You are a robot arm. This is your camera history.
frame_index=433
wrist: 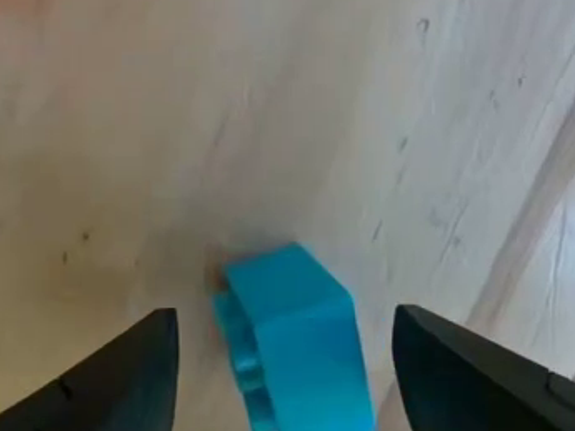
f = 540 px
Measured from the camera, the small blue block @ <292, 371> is 10.3 centimeters away.
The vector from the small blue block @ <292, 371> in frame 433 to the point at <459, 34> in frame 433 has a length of 8.4 centimeters.
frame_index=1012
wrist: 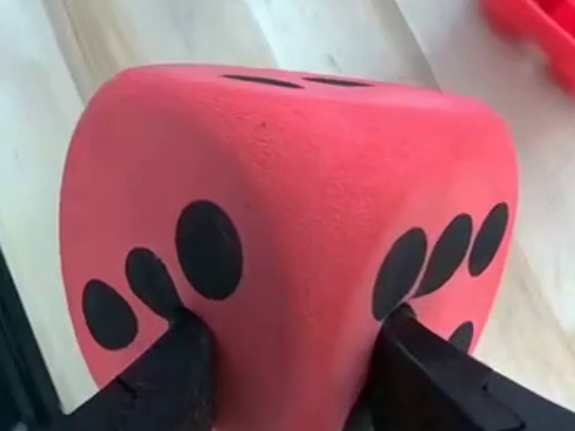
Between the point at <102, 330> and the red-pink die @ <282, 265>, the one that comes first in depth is the red-pink die @ <282, 265>.
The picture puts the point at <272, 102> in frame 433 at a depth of 12.0 centimeters.
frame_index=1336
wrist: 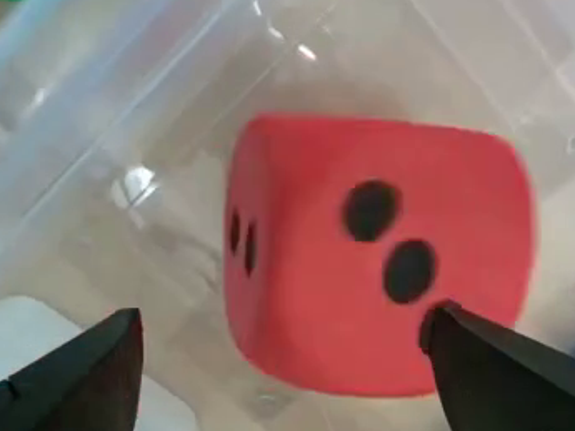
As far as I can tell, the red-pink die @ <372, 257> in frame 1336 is 15.6 centimeters from the camera.
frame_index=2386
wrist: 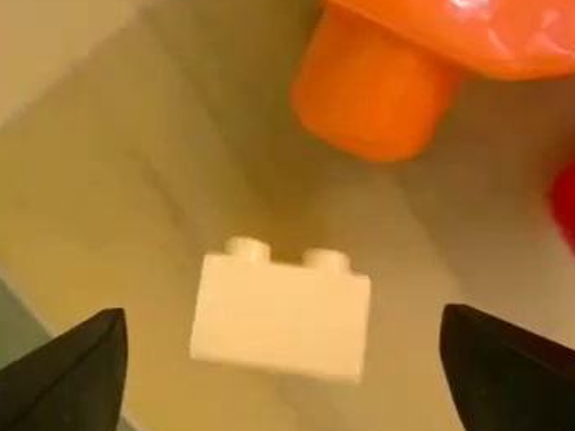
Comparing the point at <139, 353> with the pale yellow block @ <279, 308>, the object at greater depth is the point at <139, 353>.
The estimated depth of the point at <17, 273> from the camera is 13.5 centimeters.
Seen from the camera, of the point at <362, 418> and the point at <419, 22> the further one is the point at <362, 418>.
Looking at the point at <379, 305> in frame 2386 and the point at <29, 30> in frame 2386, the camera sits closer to the point at <29, 30> in frame 2386.
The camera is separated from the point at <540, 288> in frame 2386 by 13.4 centimeters.
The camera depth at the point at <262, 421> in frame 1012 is 8.9 centimeters.
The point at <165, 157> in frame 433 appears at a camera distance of 11.6 centimeters.
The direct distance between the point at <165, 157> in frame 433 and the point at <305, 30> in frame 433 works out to 4.0 centimeters.
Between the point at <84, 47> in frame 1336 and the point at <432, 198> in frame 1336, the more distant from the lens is the point at <84, 47> in frame 1336.
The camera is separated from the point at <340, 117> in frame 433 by 12.5 centimeters.
